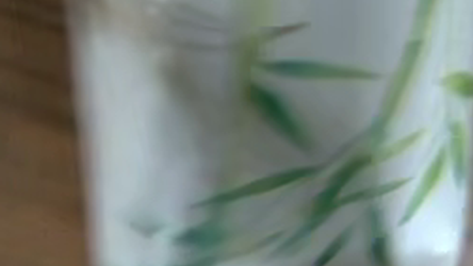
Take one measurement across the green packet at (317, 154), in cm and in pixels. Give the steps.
Real size ≈ 7.3 cm
Edge pixels: (85, 154), (472, 154)
Size in the image = 472 - 85 = 387 px
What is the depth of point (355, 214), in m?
0.109
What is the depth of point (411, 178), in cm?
10.9
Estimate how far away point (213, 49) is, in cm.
9.7
